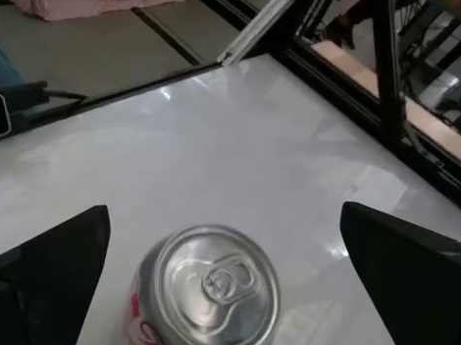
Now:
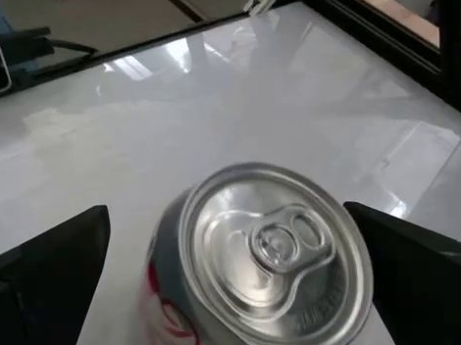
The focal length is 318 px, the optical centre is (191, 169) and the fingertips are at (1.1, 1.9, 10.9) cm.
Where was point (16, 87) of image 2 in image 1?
[14, 131]
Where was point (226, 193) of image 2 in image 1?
[189, 245]
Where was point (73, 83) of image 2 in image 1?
[64, 126]
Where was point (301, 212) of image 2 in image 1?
[240, 260]
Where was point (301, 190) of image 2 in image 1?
[242, 244]
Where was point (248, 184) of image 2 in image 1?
[206, 239]
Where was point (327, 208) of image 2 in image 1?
[259, 257]
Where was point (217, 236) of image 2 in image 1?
[180, 277]
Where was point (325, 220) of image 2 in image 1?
[256, 265]
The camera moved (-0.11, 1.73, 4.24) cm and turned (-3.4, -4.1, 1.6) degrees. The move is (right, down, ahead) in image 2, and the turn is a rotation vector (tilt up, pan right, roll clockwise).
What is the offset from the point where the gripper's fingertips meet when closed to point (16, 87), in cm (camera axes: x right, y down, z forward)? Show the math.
Same point in image 1: (14, 131)
Lens distortion: small
Without the rotation = (14, 131) rotated by (3.4, 4.1, -1.6) degrees = (40, 118)
Disparity in y = 118 - 87 = 31 px
Pixels from centre = 118 - 169 = -51 px
Depth = (focal length × move down - pixels from centre × move ahead) / disparity = (318 × 1.73 - (-51) × 4.24) / 31 = (550.14 - (-216.24)) / 31 = 766.38 / 31 = 24.7 cm
Right of the camera = (x - centre x) × depth / focal length = (16 - 191) × 24.7 / 318 = -13.6 cm
Down from the camera = (y - centre y) × depth / focal length = (87 - 169) × 24.7 / 318 = -6.4 cm
From the fingertips = (right, down, depth) - fingertips = (-13.6, -6.4, 24.7) - (1.1, 1.9, 10.9) = (-14.7, -8.3, 13.8) cm
Between the fingers? no
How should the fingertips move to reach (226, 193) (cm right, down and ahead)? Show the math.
Same point in image 1: (189, 245)
Lens distortion: small
Without the rotation = (189, 245) rotated by (3.4, 4.1, -1.6) degrees = (214, 225)
Disparity in y = 225 - 193 = 32 px
Pixels from centre = 225 - 169 = 56 px
Depth = (focal length × move down - pixels from centre × move ahead) / disparity = (318 × 1.73 - 56 × 4.24) / 32 = (550.14 - 237.44) / 32 = 312.7 / 32 = 9.8 cm
Right of the camera = (x - centre x) × depth / focal length = (226 - 191) × 9.8 / 318 = 1.1 cm
Down from the camera = (y - centre y) × depth / focal length = (193 - 169) × 9.8 / 318 = 0.7 cm
From the fingertips = (right, down, depth) - fingertips = (1.1, 0.7, 9.8) - (1.1, 1.9, 10.9) = (0.0, -1.2, -1.1) cm
Between the fingers? maybe
